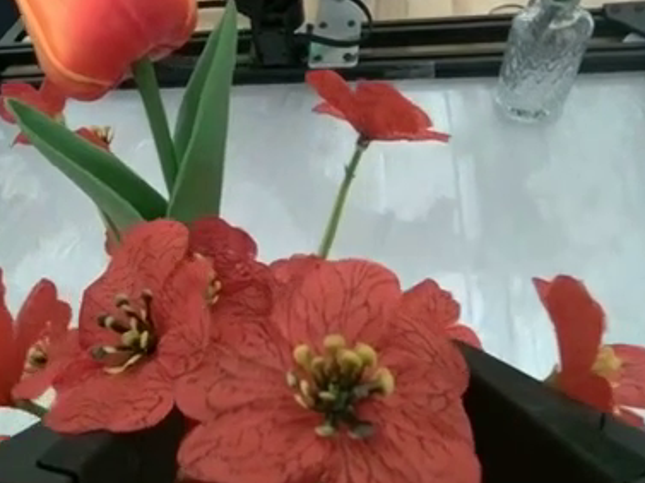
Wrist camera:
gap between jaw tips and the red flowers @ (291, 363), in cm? 3.6 cm
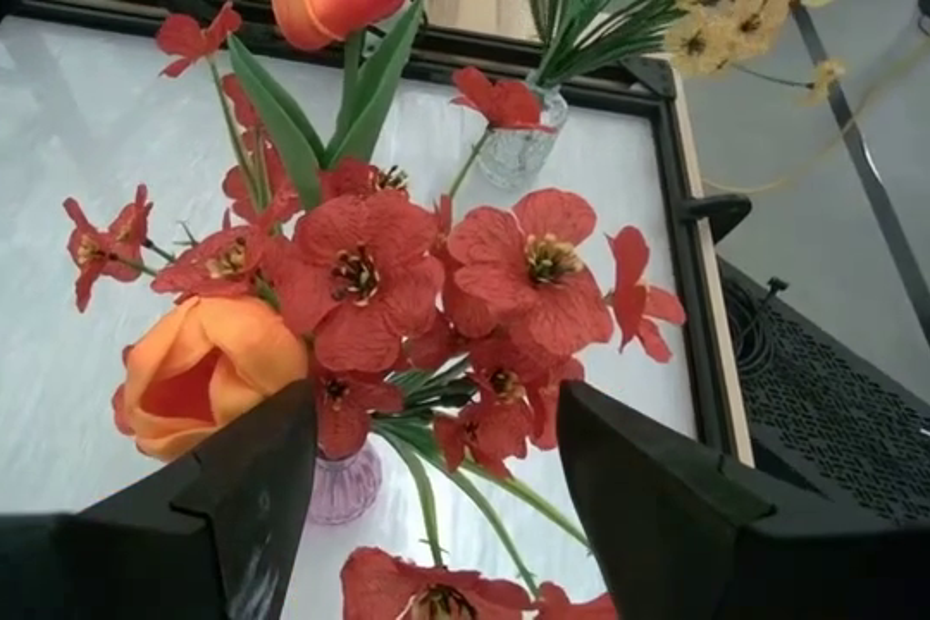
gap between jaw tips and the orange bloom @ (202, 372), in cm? 4.5 cm
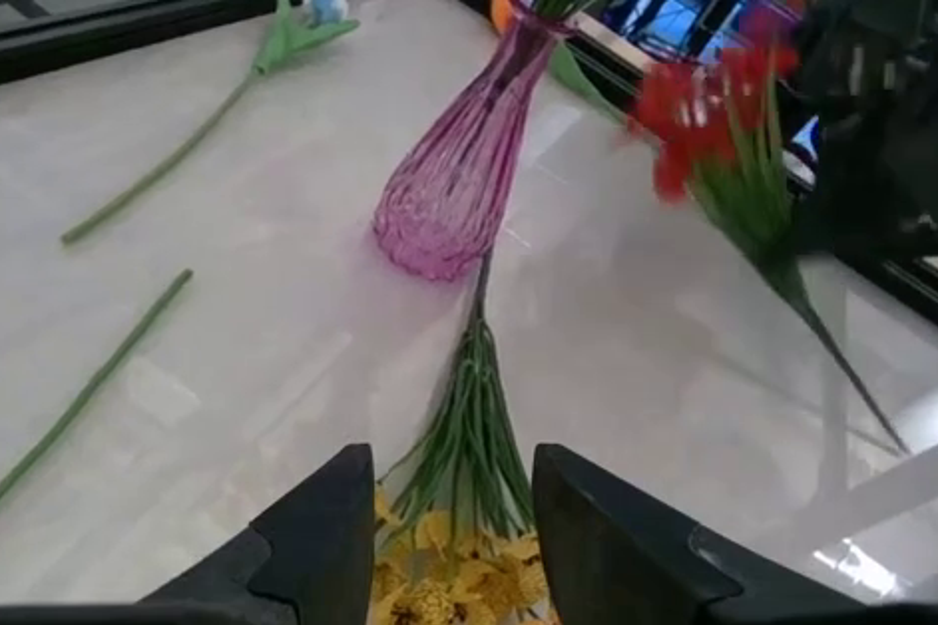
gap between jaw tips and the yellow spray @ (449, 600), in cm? 11.0 cm
